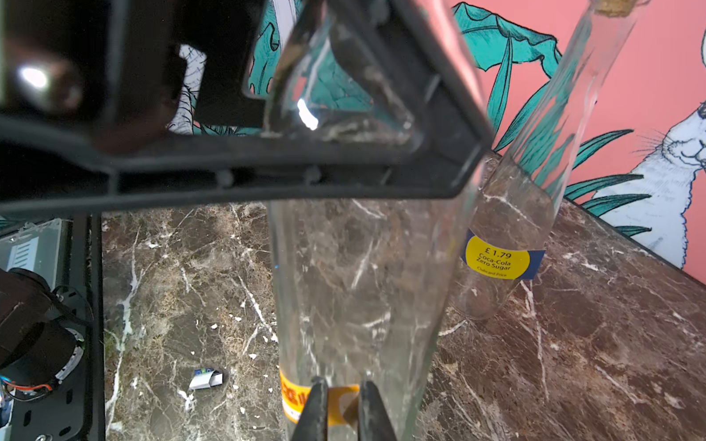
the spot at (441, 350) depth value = 0.356 m.
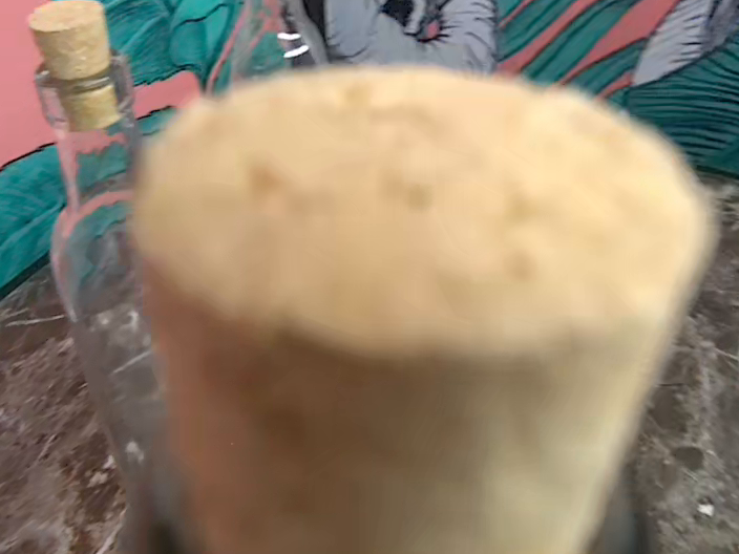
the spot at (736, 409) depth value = 0.443 m.
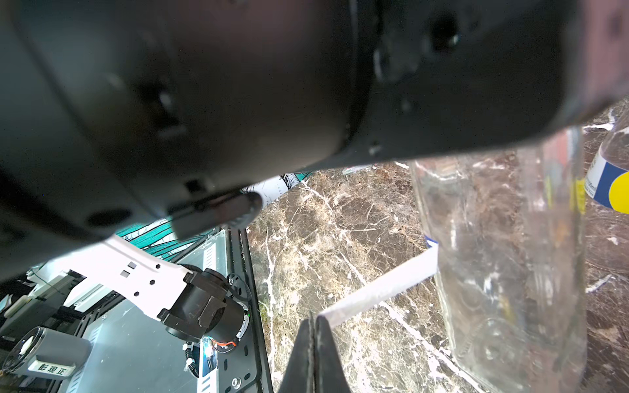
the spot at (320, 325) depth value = 0.084 m.
